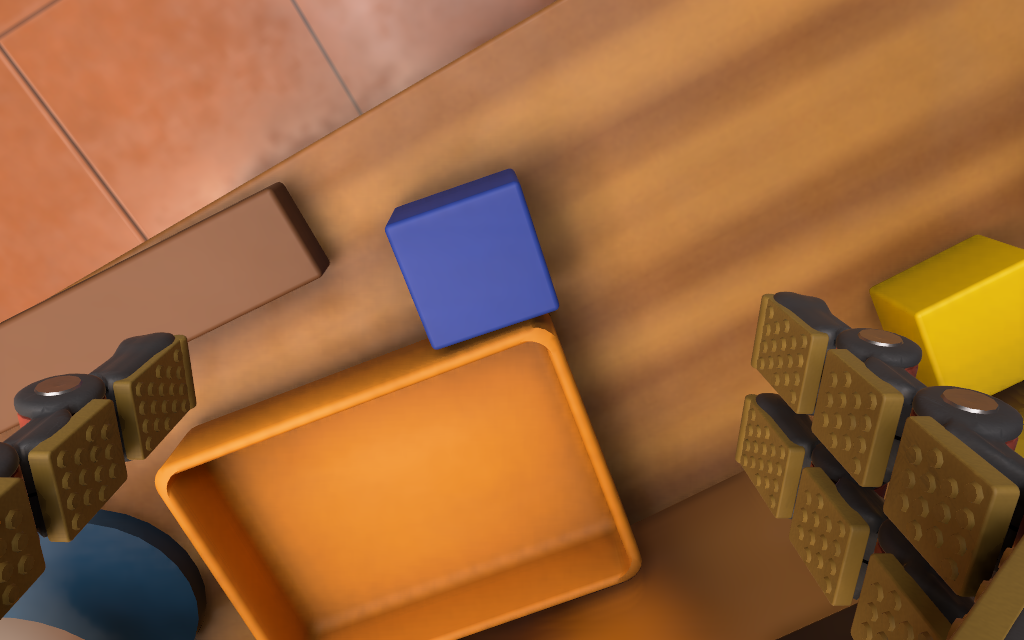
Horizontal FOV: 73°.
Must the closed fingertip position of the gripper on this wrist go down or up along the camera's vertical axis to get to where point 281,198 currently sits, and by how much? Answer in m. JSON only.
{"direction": "up", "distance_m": 0.056}

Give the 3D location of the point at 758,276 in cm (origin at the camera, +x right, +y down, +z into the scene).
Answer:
(10.0, -1.8, 28.2)

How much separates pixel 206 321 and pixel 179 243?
3.0 centimetres

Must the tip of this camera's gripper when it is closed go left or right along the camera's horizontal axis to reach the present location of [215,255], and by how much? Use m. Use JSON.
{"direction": "left", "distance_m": 0.096}

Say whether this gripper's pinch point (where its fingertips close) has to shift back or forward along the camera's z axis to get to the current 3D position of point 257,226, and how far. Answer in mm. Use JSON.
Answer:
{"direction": "forward", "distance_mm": 77}

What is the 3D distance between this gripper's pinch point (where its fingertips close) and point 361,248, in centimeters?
11.8

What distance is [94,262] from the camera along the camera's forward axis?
111.3cm

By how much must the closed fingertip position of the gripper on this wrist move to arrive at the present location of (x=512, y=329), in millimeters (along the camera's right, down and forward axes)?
(9, -9, 84)

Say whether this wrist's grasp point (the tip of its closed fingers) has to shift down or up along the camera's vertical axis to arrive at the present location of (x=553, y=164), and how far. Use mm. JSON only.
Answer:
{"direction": "up", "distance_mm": 71}

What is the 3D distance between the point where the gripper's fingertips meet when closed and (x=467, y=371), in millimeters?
117

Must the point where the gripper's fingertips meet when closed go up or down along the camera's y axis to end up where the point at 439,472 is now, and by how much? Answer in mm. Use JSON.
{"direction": "down", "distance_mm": 53}

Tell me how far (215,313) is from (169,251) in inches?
1.05

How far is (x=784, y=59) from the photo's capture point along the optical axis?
0.254 meters

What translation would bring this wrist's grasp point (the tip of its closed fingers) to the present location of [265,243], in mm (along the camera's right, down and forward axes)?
(-78, -40, 79)

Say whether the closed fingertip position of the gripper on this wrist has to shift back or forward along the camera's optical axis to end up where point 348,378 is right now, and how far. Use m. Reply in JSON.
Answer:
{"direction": "forward", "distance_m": 0.100}

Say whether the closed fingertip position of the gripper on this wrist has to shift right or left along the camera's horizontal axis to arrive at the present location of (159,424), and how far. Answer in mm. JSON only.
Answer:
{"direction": "left", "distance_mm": 66}

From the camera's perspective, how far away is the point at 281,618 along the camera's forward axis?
0.302m

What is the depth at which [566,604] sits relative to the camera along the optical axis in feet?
0.970

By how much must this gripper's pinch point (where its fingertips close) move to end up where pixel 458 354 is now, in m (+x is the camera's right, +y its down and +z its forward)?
(-0.010, 0.000, 0.081)

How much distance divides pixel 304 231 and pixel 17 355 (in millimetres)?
115
